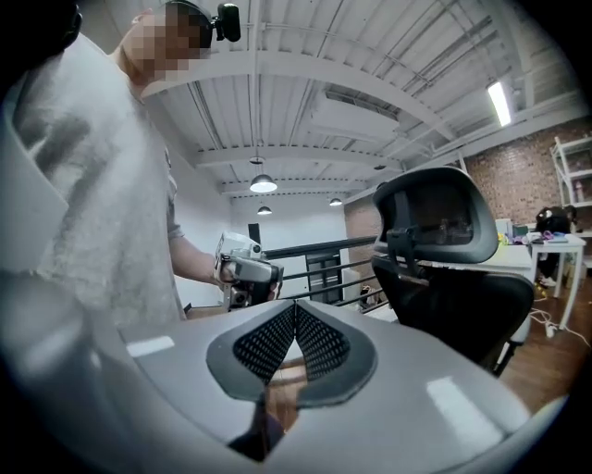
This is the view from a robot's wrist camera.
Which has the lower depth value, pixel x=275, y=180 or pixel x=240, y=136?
Looks like pixel x=240, y=136.
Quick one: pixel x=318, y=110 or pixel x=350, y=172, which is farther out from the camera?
Pixel x=350, y=172 sits farther back.
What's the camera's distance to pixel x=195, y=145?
Looks like 2.09 m.
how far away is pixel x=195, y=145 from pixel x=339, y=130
Just about 2.68 m.
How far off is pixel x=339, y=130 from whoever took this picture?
Estimated at 1.94 m.
